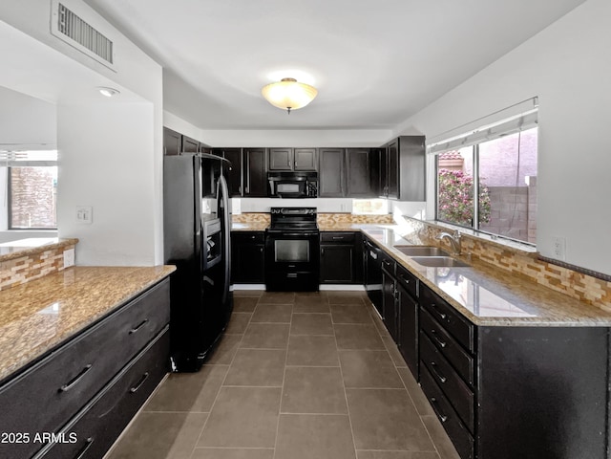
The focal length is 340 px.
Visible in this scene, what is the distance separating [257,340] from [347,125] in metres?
3.22

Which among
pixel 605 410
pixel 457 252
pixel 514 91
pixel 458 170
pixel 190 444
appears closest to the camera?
pixel 605 410

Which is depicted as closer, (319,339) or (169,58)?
(169,58)

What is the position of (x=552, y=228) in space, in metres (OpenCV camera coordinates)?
(1.41, -0.01, 1.91)

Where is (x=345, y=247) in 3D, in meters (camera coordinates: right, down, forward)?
(0.56, 0.25, 4.70)

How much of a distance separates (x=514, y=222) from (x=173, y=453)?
2.68 meters

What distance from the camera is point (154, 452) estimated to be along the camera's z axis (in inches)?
71.4

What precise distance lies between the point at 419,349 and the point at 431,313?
41cm

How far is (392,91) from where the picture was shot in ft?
10.5

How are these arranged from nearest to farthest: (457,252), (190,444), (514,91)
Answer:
1. (190,444)
2. (514,91)
3. (457,252)

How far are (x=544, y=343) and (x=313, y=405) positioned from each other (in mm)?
1421

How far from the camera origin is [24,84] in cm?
200

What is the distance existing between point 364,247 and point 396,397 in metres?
2.36

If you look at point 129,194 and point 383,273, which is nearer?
point 129,194

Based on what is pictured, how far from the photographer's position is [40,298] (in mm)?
1668

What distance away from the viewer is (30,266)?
6.48ft

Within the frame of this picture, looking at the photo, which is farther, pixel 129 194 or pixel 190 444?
pixel 129 194

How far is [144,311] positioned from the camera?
79.0 inches

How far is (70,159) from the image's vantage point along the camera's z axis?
94.3 inches

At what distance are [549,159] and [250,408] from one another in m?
2.38

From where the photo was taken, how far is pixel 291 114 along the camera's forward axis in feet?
13.6

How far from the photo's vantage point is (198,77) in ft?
9.20

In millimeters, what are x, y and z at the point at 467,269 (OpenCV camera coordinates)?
(1165, 285, 2412)
